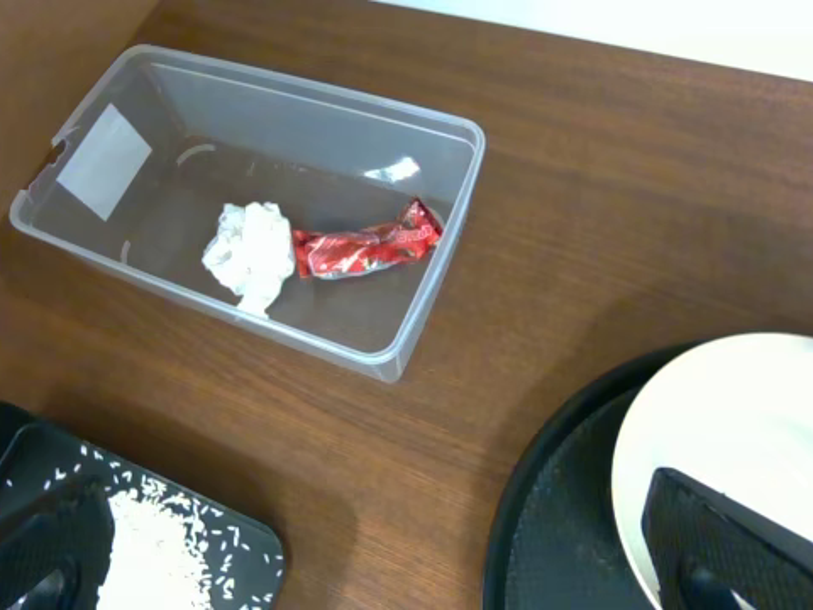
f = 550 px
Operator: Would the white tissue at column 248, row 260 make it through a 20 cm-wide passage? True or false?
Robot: true
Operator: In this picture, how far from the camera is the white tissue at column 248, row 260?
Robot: I'd estimate 44.4 cm.
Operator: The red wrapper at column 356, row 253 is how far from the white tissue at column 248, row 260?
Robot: Just about 8.9 cm.
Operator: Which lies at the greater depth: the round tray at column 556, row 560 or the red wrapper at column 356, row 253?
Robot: The red wrapper sits farther back.
